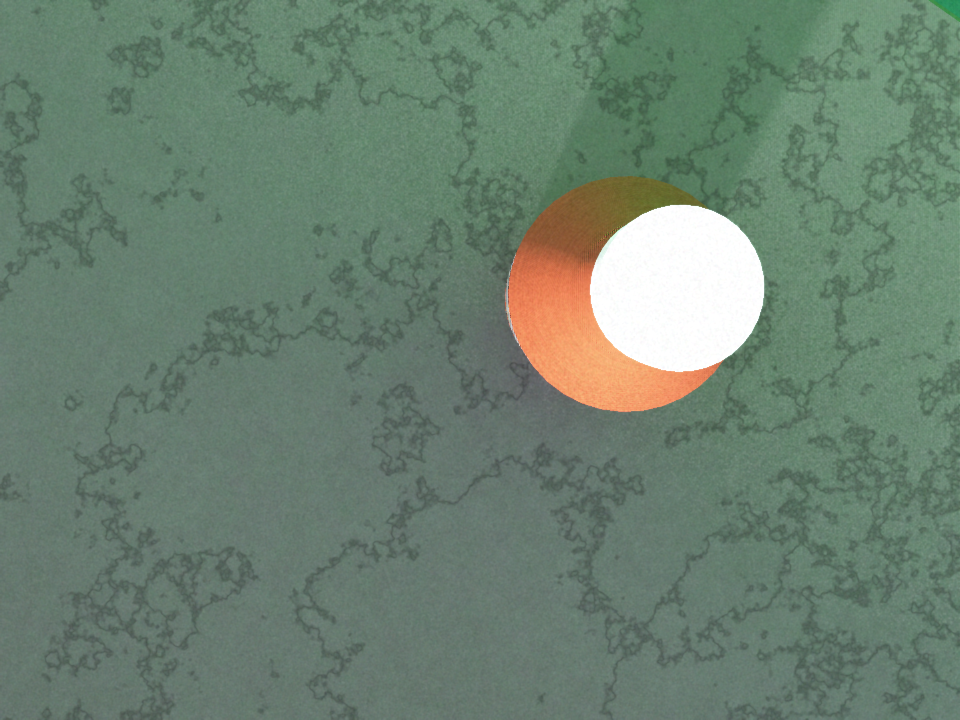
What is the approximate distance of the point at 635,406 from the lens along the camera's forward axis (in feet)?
1.032

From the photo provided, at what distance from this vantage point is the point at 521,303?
0.310 m

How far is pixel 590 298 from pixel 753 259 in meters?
0.037

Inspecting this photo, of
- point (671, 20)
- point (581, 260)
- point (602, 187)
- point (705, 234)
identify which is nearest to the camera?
point (705, 234)

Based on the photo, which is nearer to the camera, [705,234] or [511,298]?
[705,234]

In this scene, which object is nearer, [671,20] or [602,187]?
[602,187]

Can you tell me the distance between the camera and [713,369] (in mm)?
315

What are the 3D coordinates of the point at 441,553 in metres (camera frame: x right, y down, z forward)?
(-0.014, 0.071, 0.460)

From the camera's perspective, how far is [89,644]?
18.24 inches

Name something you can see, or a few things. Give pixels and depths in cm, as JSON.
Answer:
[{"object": "bottle", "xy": [635, 292], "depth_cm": 22.5}]

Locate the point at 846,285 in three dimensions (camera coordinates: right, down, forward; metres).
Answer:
(0.134, -0.027, 0.454)

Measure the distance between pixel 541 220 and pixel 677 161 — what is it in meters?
0.155

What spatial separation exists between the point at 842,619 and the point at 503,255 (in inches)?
7.21

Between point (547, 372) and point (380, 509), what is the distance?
16.4 cm

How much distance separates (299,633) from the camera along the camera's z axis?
46.2 cm

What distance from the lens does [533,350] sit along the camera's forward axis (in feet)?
1.025

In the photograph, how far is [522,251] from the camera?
0.314 meters

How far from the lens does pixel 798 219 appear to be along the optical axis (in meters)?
0.454
